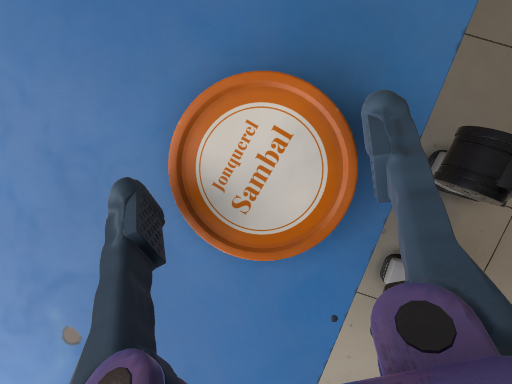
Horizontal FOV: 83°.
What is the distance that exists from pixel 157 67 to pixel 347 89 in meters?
0.125

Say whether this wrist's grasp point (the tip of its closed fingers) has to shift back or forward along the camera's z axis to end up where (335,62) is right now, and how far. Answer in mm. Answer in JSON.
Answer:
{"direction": "forward", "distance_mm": 45}

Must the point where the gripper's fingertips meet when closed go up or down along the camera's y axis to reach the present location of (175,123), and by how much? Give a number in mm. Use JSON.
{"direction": "up", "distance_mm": 33}

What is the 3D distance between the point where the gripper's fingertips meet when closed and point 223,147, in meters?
0.022

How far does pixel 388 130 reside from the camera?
9.9cm

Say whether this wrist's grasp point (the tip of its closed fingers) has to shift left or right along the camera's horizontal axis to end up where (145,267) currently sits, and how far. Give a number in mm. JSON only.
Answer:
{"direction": "left", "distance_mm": 39}

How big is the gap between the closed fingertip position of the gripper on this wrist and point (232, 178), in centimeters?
2.0

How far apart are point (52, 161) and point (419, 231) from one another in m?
0.238

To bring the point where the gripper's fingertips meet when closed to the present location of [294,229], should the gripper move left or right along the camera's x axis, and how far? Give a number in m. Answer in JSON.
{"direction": "right", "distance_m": 0.022}

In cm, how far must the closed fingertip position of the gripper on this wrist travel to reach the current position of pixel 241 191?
2.2

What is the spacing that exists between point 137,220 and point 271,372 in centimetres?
17.9

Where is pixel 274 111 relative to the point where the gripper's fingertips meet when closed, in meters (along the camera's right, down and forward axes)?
(0.011, -0.026, 0.008)

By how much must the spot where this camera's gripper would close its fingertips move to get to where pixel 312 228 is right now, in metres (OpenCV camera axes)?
(0.032, 0.033, 0.017)

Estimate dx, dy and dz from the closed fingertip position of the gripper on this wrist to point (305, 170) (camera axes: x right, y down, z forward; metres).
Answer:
(0.027, 0.003, 0.011)

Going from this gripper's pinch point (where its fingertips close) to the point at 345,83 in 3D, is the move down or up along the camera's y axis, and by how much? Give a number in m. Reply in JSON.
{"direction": "up", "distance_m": 0.054}

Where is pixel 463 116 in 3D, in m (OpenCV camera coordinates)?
(0.591, -0.215, 0.823)

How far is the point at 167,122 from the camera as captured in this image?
0.197m

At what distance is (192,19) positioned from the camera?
18.4cm

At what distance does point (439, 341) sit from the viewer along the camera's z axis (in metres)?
0.048

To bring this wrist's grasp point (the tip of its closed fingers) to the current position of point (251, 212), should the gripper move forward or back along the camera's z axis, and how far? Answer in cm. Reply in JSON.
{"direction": "forward", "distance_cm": 1.8}
